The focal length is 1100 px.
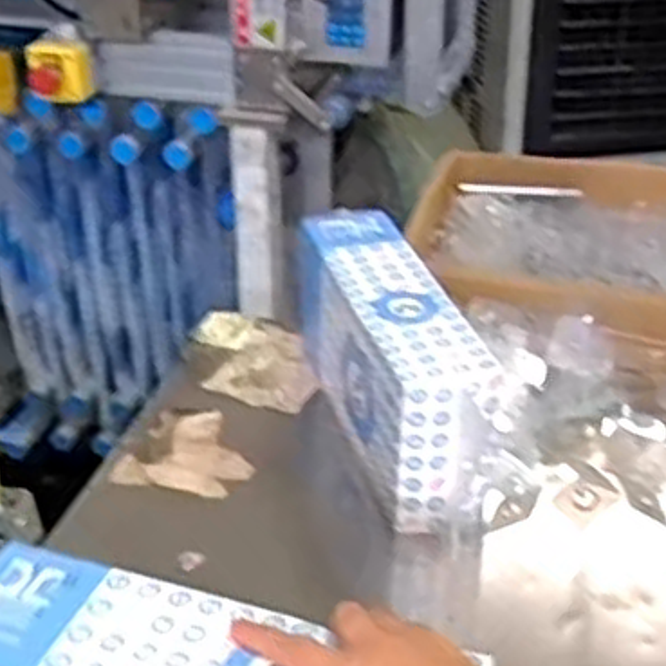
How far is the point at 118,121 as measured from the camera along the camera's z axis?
1609 mm

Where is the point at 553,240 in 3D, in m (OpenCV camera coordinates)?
(0.271, -0.113, 1.349)

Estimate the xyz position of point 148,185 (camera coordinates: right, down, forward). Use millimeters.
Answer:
(-278, -224, 1706)

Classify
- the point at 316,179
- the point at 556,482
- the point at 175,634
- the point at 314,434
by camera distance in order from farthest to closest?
the point at 316,179 → the point at 314,434 → the point at 556,482 → the point at 175,634

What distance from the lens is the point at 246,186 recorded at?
153.8 centimetres

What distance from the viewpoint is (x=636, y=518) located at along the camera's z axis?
0.97 meters

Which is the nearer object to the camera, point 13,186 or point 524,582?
point 524,582

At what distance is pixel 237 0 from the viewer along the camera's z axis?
1.45 meters

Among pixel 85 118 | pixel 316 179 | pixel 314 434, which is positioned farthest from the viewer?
pixel 316 179

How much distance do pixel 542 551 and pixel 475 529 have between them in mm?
63

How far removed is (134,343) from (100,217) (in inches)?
9.17

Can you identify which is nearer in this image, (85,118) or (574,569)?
(574,569)

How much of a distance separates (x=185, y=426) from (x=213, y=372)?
0.10 metres

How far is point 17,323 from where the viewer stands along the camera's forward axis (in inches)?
74.03

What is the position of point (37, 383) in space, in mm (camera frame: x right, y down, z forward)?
(-502, 87, 1916)

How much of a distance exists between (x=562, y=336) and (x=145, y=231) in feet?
2.75

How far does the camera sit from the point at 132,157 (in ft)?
5.45

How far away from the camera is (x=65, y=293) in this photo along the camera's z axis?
6.025 ft

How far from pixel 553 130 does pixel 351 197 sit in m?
0.47

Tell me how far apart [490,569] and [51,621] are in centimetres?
40.7

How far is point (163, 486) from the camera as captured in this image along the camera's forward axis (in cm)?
99.6

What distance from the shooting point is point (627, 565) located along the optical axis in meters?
0.92

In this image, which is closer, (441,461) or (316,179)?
(441,461)
